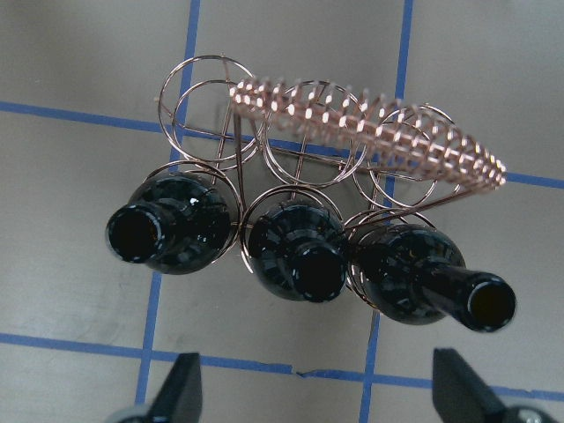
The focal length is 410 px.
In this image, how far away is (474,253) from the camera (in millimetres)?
452

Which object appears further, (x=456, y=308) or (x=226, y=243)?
(x=226, y=243)

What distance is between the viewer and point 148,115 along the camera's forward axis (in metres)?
0.435

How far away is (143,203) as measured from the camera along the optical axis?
0.189 m

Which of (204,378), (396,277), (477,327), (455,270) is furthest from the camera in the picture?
(204,378)

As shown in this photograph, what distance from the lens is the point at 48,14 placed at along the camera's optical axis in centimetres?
43.2

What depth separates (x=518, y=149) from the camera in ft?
1.507

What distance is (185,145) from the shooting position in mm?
436

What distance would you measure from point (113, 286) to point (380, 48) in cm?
38.8

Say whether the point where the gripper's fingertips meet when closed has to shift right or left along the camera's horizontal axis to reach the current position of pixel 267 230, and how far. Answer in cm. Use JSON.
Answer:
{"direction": "left", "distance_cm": 2.4}

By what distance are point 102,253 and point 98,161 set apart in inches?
3.81

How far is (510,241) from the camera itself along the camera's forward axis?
0.455m

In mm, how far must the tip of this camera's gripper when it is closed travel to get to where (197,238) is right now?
128

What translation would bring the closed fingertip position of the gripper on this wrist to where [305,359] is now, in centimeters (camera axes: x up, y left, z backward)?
(-10.1, -0.8, -27.7)

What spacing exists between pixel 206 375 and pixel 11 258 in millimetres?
237

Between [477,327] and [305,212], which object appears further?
[305,212]

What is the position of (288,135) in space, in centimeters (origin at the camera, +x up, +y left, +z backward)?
(8.0, -0.1, -44.2)

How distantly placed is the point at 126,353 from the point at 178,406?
1.151 ft

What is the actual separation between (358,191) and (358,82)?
0.121 meters

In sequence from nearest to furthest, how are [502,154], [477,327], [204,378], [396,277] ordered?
[477,327]
[396,277]
[204,378]
[502,154]

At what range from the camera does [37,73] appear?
42.9cm

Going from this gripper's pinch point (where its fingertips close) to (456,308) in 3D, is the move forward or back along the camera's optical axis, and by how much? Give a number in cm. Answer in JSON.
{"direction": "forward", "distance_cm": 4.3}

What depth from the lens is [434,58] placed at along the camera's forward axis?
0.458 meters

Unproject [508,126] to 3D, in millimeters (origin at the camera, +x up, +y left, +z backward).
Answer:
(93, -250, -460)

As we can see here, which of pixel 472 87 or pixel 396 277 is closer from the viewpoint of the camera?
pixel 396 277

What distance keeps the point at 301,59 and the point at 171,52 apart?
0.141 meters

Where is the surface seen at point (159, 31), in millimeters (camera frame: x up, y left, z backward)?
(192, 138, -439)
